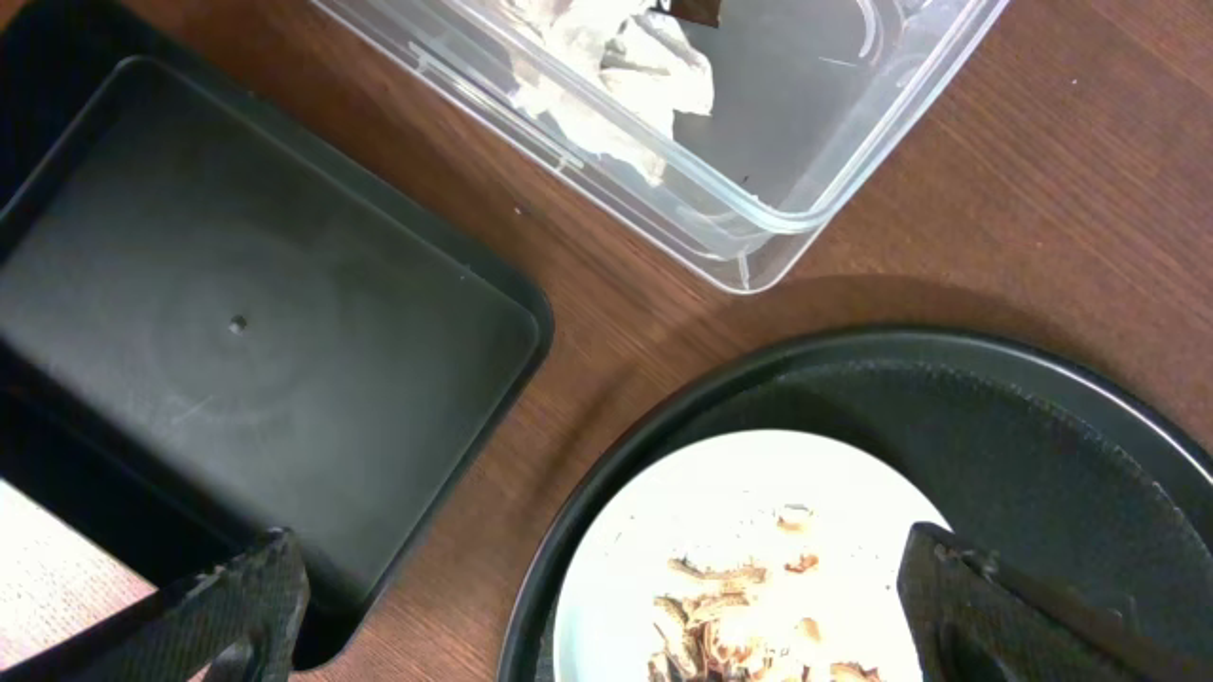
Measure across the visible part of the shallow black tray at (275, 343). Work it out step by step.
Physical span ≈ 19.3 cm
Edges: (61, 514), (311, 137)
Span in pixels = √((311 - 61)² + (514 - 137)²) = 452 px
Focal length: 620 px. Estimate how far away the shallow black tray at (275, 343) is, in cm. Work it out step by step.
Depth = focal length · physical span / span in pixels = 620 · 19.3 / 452 = 26.5 cm
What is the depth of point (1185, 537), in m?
0.285
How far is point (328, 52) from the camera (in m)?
0.303
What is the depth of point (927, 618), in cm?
8.8
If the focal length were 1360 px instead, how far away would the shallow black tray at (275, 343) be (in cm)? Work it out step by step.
Depth = focal length · physical span / span in pixels = 1360 · 19.3 / 452 = 58.1 cm
